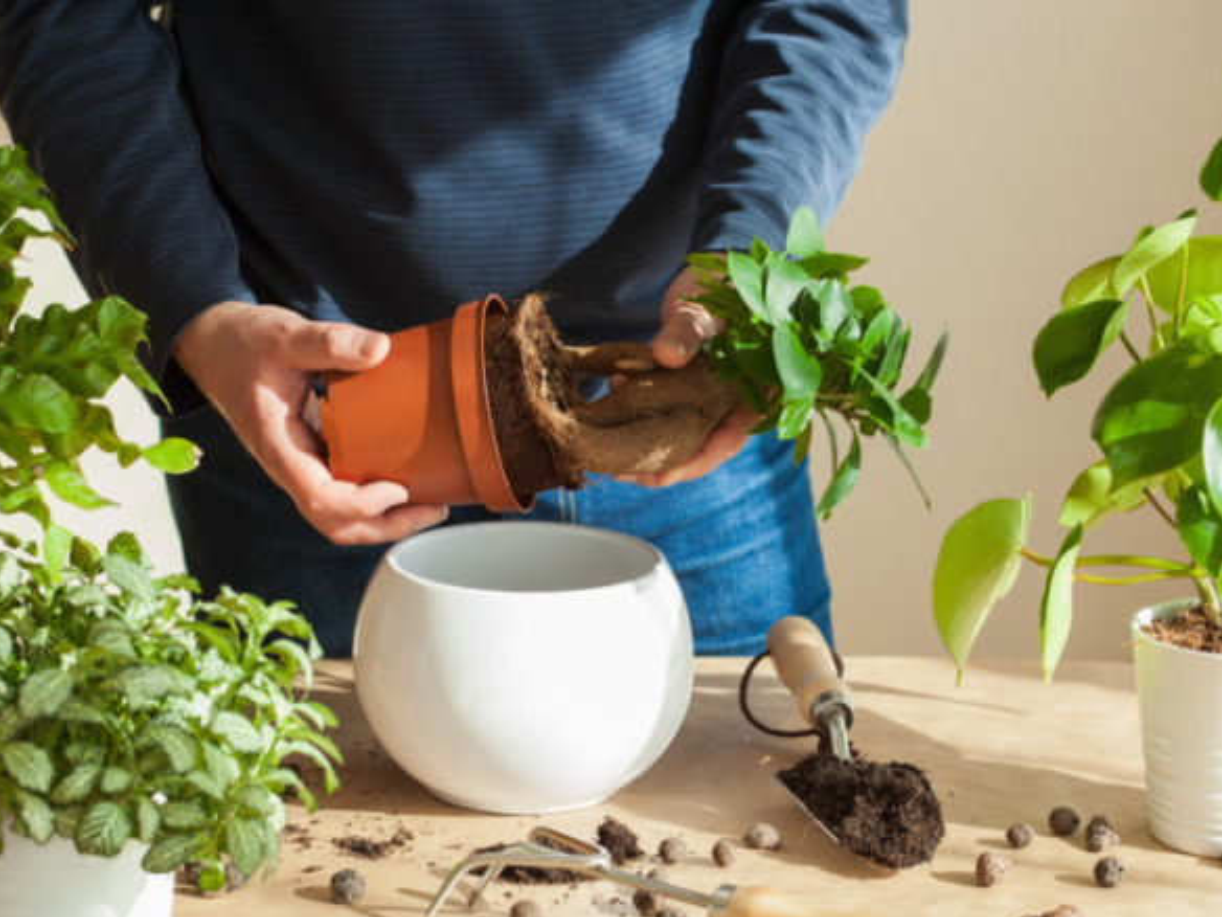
Operator: dist the white planter with plant at x=74, y=746 to the terracotta pot at x=423, y=415? [m] Tell me briefly.
Robot: It's about 0.35 m.
Operator: How far apart are the white flower pot at x=47, y=915 and the pile of dark soil at x=871, y=807 in real space, point to point? [m] Tell me briefly.
Robot: I get 0.43 m.
Operator: How far away does the terracotta pot at x=423, y=415 sit from the point where this was shot? [m] Tell me briefly.
Robot: I'd say 1.37 m.
Operator: depth from camera for the trowel metal scoop at x=833, y=729
[m] Tell me briefly.
Robot: I'd estimate 1.36 m.
Operator: What's the distance to the white flower pot at x=47, y=915 from the camera position? [m] Tell me briefly.
Robot: I'd say 1.11 m.
Operator: Is distance camera to the pile of dark soil at x=871, y=807 smaller than 0.7 m? True or false?
Robot: False.
